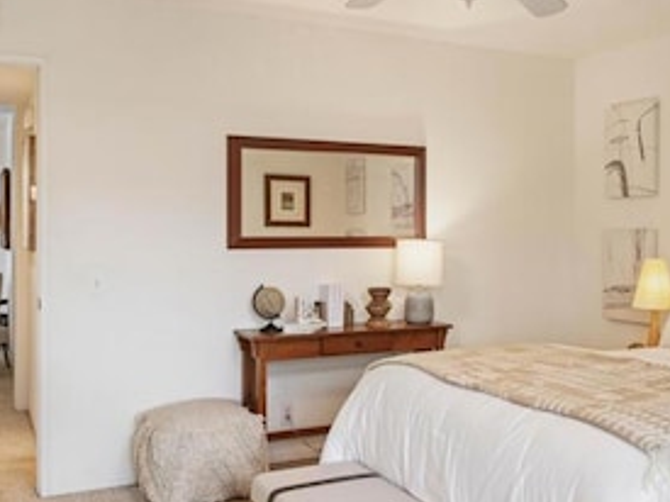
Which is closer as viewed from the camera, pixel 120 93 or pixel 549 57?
pixel 120 93

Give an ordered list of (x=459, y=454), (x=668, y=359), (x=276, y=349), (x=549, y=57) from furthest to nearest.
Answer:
(x=549, y=57)
(x=276, y=349)
(x=668, y=359)
(x=459, y=454)

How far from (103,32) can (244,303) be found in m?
1.60

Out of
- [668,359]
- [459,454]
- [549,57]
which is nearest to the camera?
[459,454]

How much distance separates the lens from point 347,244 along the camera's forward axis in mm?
4919

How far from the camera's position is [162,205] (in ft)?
14.6

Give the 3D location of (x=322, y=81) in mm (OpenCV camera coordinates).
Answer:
(-61, -995, 4815)

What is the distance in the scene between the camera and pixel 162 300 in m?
4.47

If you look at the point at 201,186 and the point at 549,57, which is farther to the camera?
the point at 549,57

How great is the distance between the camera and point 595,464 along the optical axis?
6.93 feet

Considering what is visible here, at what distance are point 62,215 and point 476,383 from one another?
7.83ft

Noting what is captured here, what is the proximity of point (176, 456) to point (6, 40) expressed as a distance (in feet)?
7.13

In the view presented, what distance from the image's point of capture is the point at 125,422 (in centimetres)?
440

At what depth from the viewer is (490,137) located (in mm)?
5316

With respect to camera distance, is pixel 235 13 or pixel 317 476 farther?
pixel 235 13

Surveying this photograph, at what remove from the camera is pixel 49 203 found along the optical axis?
4.22 m

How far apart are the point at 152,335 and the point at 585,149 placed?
3070mm

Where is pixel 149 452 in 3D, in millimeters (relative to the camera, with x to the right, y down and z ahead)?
(-869, 955, 4049)

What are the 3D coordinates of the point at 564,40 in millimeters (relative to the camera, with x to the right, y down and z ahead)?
(1441, -1322, 5012)

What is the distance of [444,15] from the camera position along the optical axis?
4.54 metres

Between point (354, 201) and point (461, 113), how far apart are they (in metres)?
0.96

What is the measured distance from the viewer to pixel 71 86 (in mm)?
4245

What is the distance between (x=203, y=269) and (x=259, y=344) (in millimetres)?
546
